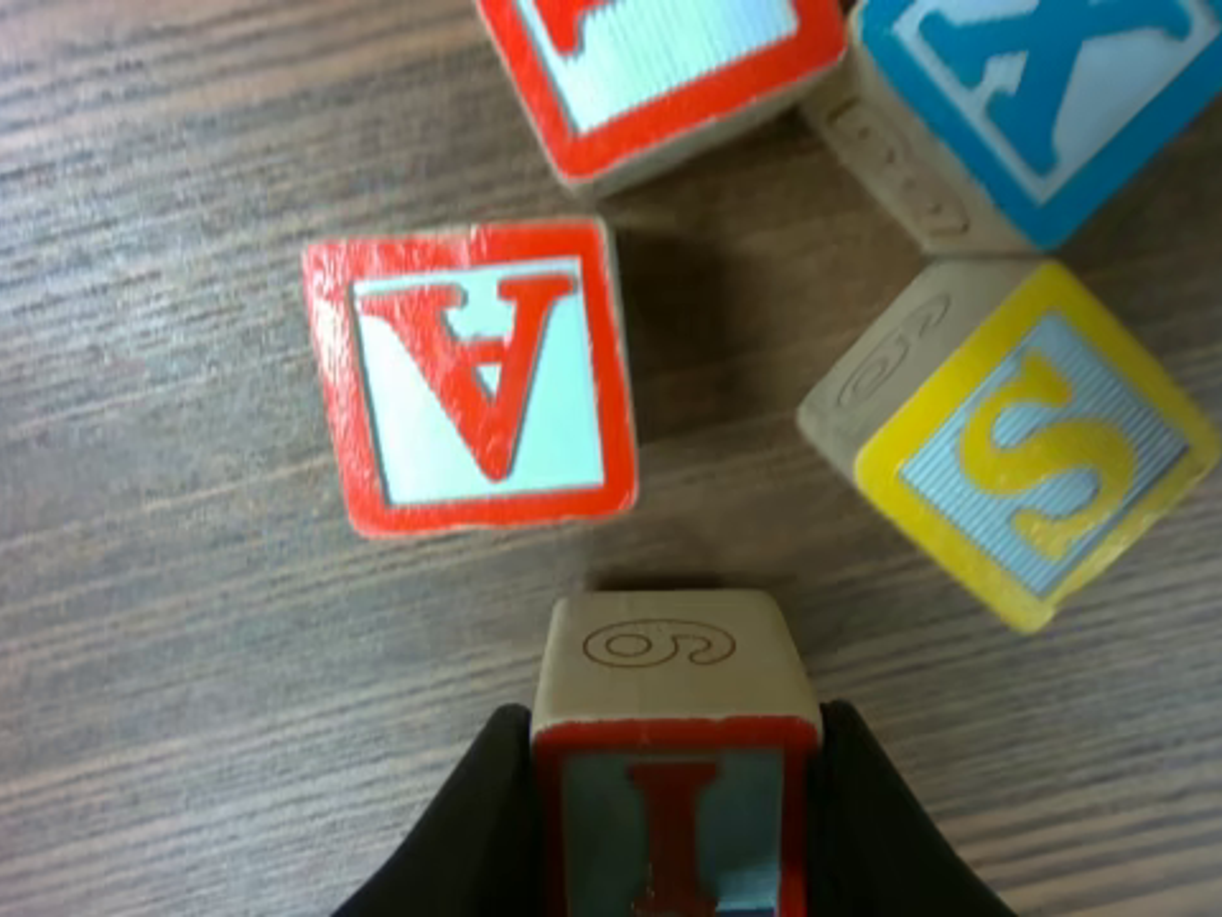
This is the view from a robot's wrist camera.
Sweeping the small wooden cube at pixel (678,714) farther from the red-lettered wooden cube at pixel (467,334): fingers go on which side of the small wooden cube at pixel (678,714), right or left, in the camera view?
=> Left.
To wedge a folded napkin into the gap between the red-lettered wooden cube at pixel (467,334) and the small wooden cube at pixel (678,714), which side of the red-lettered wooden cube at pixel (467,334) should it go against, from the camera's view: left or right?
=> Right.
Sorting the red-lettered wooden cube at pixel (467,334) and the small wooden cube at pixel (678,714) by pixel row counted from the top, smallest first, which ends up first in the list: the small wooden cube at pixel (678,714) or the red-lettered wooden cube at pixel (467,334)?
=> The red-lettered wooden cube.
